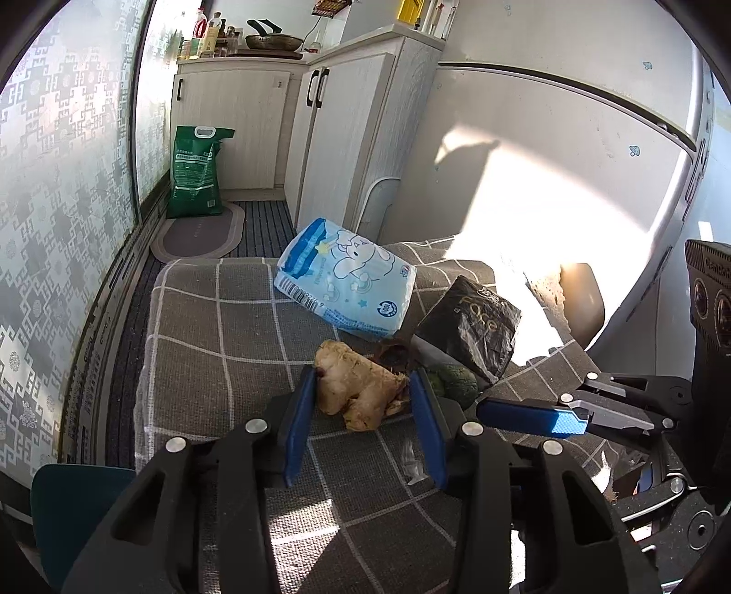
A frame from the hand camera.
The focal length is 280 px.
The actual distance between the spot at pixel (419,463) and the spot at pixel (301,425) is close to 2.3 in.
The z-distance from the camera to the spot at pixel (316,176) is 28.6 in.
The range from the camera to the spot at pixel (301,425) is 3.4 in.
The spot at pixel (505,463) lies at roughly 2.3 in from the camera.
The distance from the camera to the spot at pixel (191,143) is 35.5 in.
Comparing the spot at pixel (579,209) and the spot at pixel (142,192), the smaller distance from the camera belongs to the spot at pixel (579,209).
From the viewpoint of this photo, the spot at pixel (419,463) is 4.2 in away.
